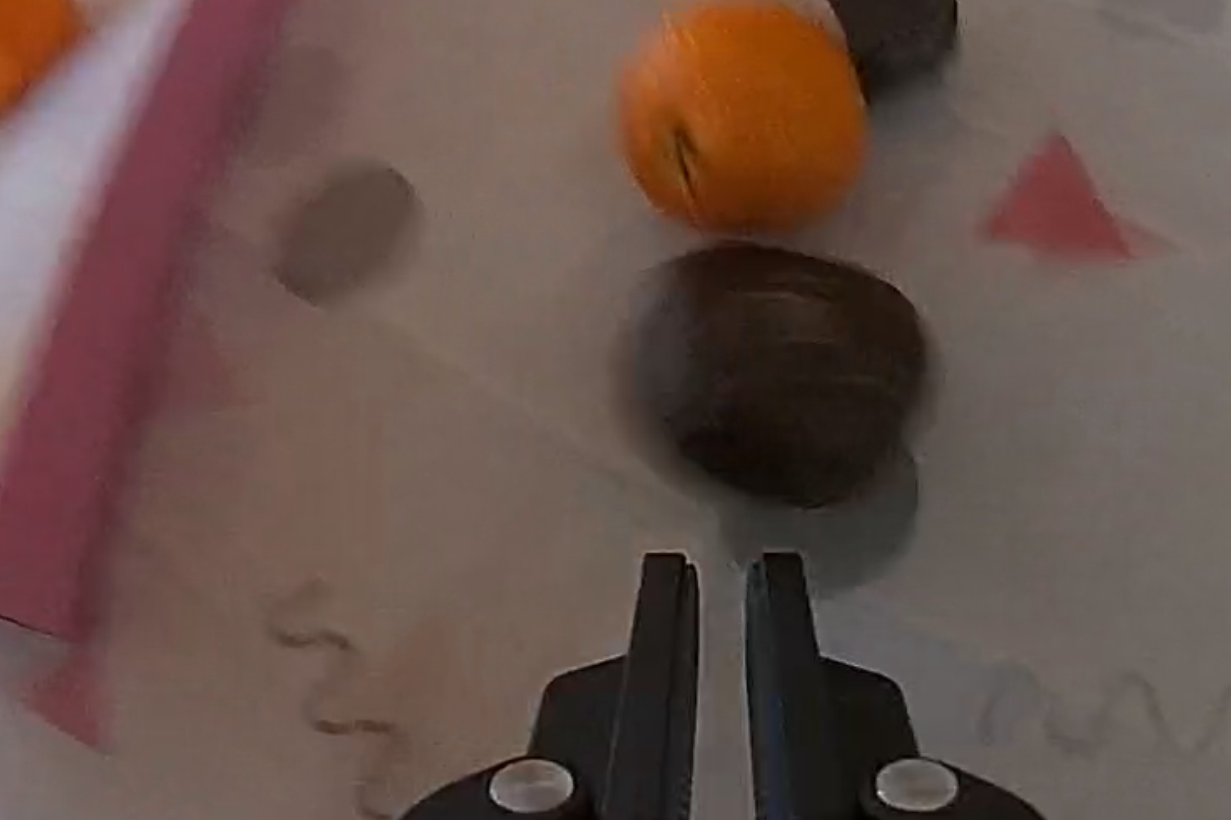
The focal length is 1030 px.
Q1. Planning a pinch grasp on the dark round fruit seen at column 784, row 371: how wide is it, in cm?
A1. Around 4 cm, I'd say.

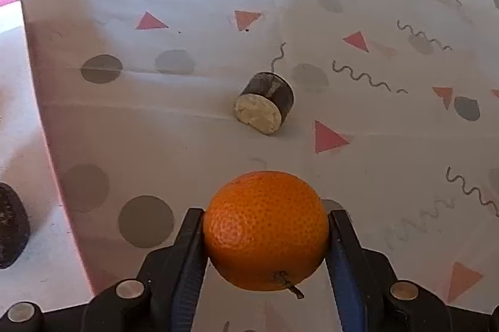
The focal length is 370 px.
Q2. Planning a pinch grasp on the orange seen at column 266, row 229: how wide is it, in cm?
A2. Around 4 cm, I'd say.

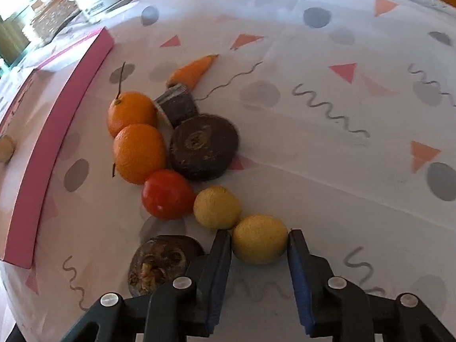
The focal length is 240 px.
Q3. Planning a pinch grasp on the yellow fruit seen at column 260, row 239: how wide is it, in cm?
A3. Around 3 cm, I'd say.

